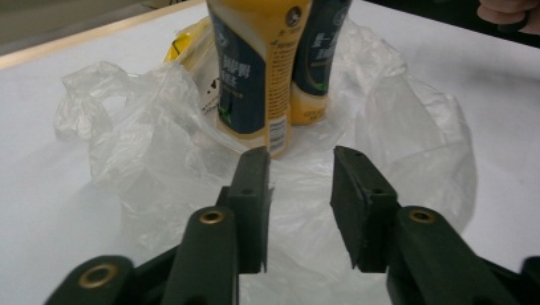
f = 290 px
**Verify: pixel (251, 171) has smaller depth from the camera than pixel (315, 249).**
Yes.

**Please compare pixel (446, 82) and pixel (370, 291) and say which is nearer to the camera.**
Pixel (370, 291).

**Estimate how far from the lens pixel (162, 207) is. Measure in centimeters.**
18.8 centimetres.

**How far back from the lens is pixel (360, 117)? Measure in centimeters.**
27.6 centimetres.

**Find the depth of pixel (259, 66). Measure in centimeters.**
17.1 centimetres.

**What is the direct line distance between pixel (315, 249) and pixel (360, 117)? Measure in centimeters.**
14.6 centimetres.

